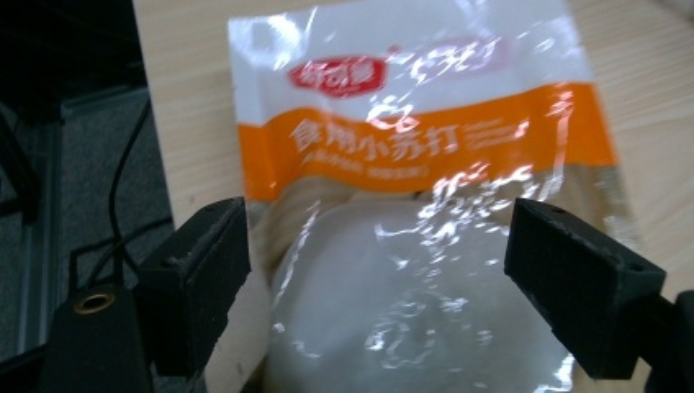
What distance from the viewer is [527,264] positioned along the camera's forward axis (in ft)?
0.293

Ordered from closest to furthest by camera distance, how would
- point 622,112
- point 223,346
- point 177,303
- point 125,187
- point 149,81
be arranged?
point 177,303, point 223,346, point 622,112, point 149,81, point 125,187

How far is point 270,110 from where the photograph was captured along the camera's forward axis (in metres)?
0.152

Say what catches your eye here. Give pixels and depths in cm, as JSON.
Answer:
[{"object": "pouch", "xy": [410, 203], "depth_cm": 14.5}]

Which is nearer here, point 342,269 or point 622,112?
point 342,269

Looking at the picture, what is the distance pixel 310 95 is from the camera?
15.9cm

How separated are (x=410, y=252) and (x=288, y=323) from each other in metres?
0.054

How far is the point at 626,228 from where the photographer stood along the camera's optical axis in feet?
0.505

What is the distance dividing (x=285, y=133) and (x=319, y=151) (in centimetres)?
1.6

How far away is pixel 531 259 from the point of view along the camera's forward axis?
0.088m

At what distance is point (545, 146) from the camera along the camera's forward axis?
0.136m

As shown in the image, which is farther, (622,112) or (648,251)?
(622,112)

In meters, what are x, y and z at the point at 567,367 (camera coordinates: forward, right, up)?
(0.124, 0.077, -0.060)

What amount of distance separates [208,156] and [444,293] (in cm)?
13.1

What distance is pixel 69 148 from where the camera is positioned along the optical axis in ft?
3.758

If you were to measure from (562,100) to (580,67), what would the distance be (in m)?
0.018

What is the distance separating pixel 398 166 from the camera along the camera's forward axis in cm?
14.5

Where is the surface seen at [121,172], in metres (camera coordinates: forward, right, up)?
(1.080, -0.689, 0.074)
